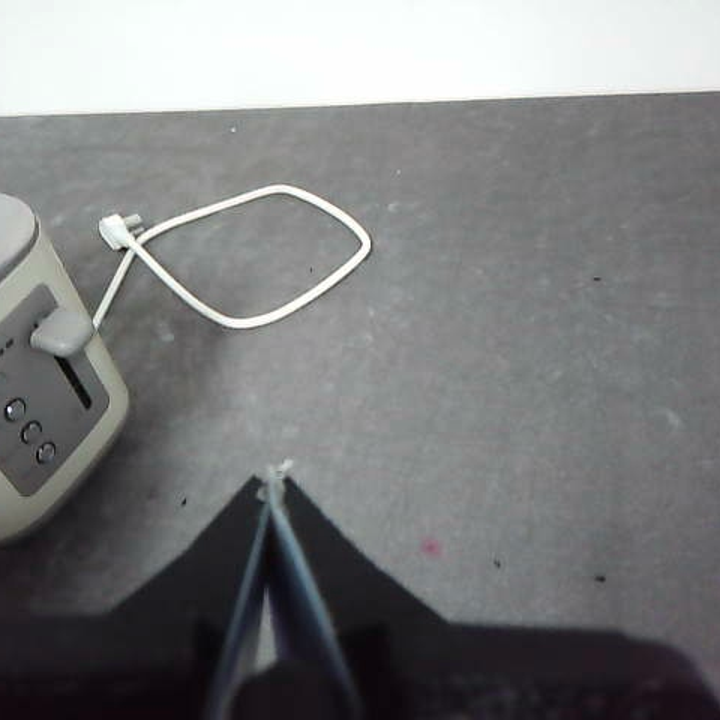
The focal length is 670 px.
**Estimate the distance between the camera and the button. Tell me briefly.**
I'd say 15.1 inches.

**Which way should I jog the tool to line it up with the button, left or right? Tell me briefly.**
That's left.

